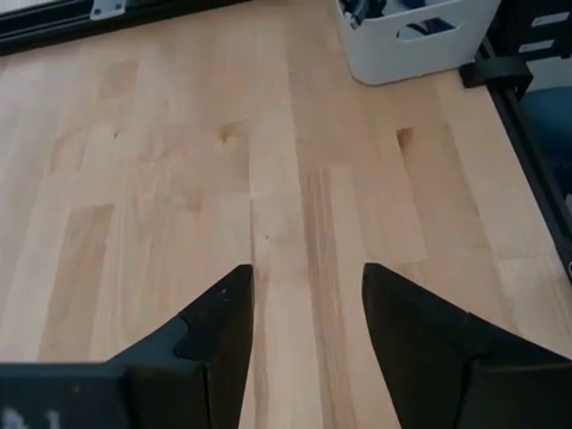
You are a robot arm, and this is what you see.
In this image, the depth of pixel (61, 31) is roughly 52 cm.
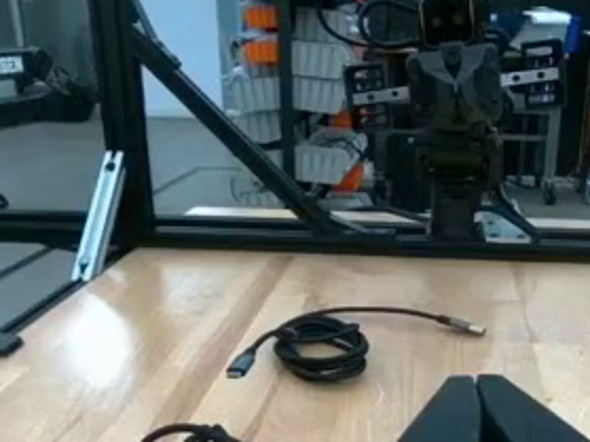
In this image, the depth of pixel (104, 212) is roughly 74 cm.
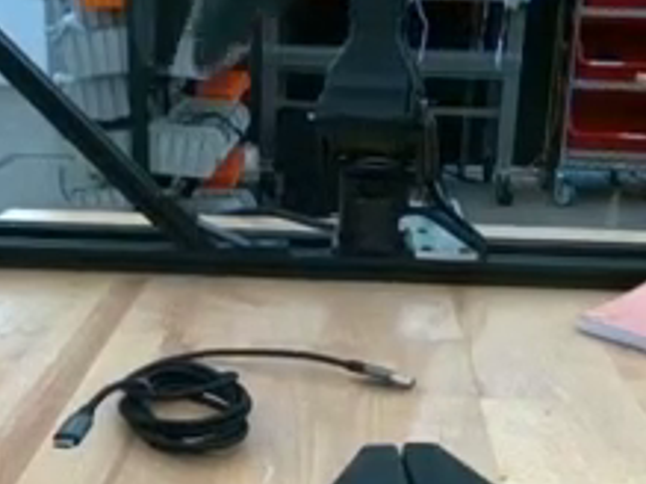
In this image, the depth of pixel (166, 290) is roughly 71 cm.
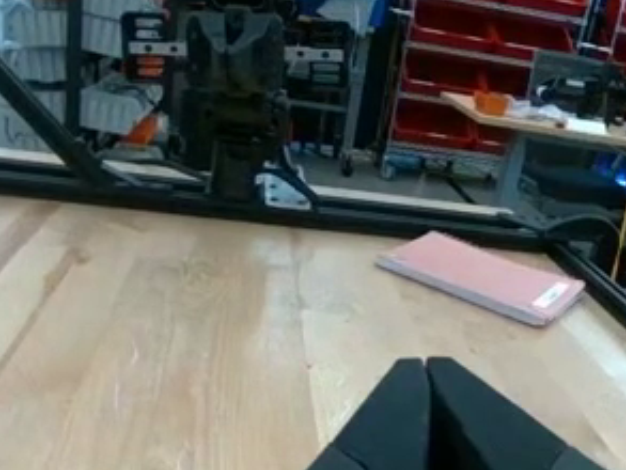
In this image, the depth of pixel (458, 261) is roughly 67 cm.
